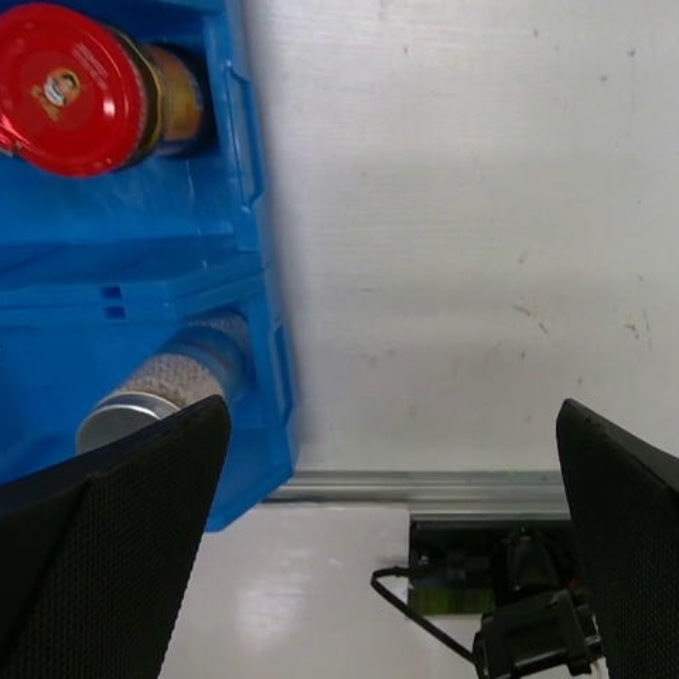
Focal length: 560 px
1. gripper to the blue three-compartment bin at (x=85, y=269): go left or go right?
Left.
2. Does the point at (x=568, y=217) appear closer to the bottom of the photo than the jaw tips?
No.
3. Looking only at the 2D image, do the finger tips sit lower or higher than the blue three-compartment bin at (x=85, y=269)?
Lower.
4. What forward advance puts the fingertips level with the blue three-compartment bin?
6.0 in.
